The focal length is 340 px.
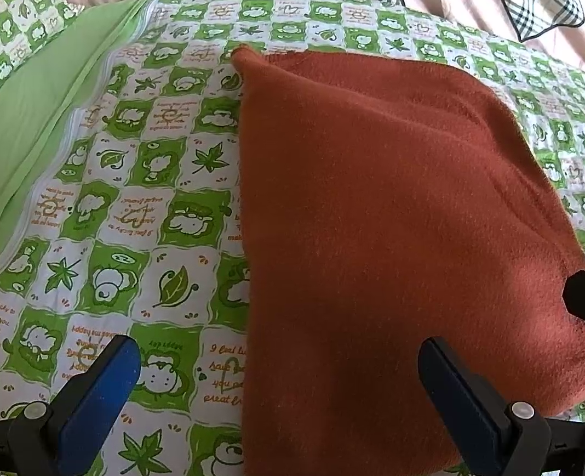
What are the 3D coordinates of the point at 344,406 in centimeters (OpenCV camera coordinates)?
(2.2, 6.9, 12.8)

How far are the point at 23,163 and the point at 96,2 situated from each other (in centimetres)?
35.1

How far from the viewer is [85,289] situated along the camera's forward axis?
0.174 metres

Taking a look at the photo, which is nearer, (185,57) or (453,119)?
(453,119)

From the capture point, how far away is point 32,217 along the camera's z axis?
0.198 metres

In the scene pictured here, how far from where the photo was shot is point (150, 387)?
0.148m

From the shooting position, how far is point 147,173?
0.738 feet

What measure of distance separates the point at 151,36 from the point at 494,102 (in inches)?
13.97

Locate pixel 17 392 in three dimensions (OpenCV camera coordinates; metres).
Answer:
(-0.155, 0.087, 0.130)

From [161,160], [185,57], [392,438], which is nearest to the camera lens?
[392,438]

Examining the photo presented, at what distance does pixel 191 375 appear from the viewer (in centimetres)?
15.4

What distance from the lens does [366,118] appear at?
188 millimetres

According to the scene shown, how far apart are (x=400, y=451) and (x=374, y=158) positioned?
143 mm

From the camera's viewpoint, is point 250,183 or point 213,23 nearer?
point 250,183

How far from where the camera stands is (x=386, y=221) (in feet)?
0.517

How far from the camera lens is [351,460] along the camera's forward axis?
0.118 meters

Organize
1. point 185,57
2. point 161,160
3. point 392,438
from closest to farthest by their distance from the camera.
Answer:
point 392,438
point 161,160
point 185,57

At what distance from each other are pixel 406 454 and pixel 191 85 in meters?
0.310

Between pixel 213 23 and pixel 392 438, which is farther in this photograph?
pixel 213 23

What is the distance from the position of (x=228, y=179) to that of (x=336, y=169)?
0.279 feet

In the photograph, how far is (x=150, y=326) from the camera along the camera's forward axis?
0.166m

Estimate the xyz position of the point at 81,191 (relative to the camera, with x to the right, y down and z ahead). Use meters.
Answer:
(-0.155, -0.035, 0.213)

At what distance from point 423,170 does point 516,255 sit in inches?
2.72
